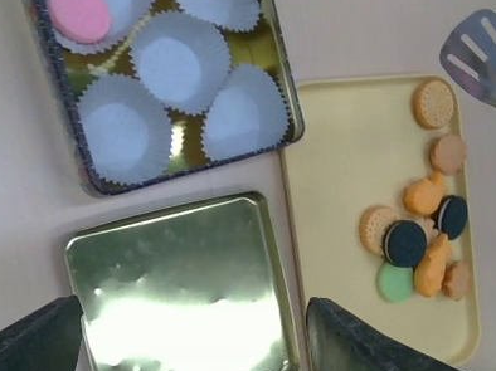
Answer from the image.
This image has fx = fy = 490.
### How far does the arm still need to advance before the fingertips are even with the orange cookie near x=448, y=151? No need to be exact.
31 cm.

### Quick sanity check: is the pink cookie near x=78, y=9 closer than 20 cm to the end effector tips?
No.

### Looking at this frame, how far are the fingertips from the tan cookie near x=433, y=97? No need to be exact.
44 cm.

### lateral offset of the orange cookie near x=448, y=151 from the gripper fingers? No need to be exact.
25 cm right.

